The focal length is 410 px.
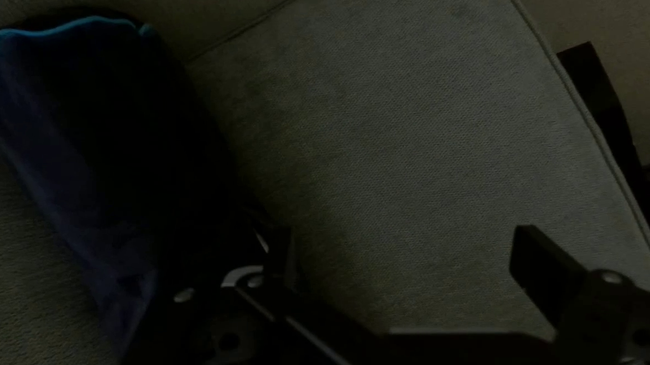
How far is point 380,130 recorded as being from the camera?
44.3 cm

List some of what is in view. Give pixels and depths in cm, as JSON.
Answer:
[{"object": "sofa", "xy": [415, 140], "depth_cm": 44.1}]

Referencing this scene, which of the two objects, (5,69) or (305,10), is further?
(305,10)

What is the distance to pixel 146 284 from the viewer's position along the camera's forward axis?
0.308m

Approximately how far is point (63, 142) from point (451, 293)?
0.393 meters

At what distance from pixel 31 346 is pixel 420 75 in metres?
0.424

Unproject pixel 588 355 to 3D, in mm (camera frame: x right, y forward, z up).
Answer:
(52, 79, -34)

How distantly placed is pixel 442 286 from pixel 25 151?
405 mm

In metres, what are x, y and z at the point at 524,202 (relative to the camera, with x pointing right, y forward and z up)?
(0.219, 0.444, -0.022)

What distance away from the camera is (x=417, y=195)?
0.443 meters

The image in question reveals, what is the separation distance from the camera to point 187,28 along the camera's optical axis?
1.381 ft

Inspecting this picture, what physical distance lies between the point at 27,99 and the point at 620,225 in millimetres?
574

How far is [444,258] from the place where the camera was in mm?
446

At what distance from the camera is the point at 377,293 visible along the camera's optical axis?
17.72 inches

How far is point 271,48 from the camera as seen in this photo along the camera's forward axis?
0.455 meters

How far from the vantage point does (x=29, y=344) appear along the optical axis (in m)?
0.304

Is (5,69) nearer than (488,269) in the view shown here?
Yes
